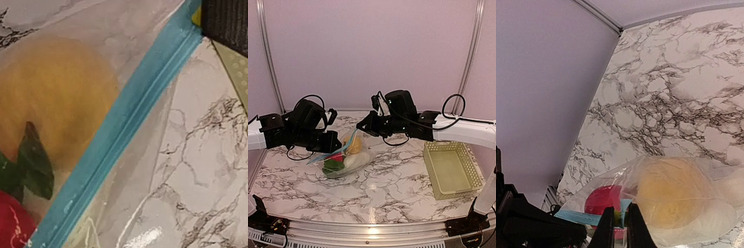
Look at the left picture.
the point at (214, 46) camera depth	0.457 meters
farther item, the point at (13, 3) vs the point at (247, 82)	the point at (247, 82)
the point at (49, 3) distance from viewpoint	0.337 meters
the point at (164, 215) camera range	0.344 meters
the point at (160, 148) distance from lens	0.361 meters
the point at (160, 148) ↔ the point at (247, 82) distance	0.186 meters
